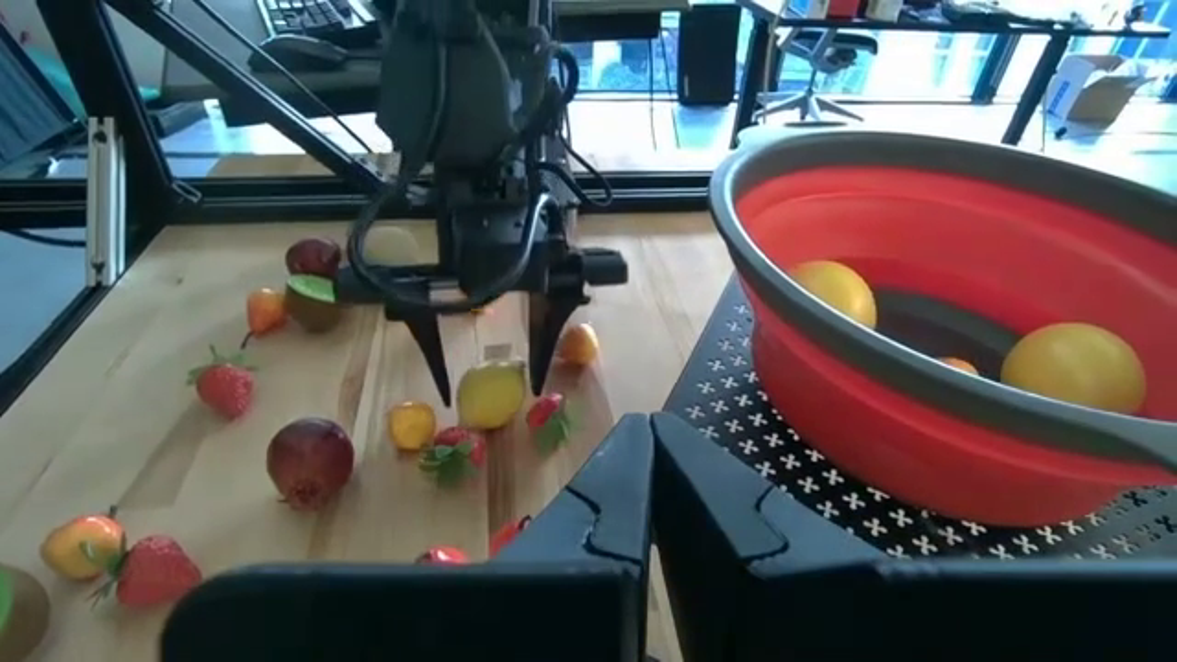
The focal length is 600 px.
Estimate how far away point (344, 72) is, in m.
0.820
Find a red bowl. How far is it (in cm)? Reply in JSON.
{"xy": [986, 228], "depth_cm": 27.4}
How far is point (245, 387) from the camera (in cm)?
40.6
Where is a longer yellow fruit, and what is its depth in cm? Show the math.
Location: (491, 387)
Edges: (457, 395), (525, 395)
Size in pixels = 525 - 457 = 68 px
Real size ≈ 4.5 cm
Distance = focal length * real size / size in pixels = 600 * 4.5 / 68 = 39.7 cm
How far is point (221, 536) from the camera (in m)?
0.331
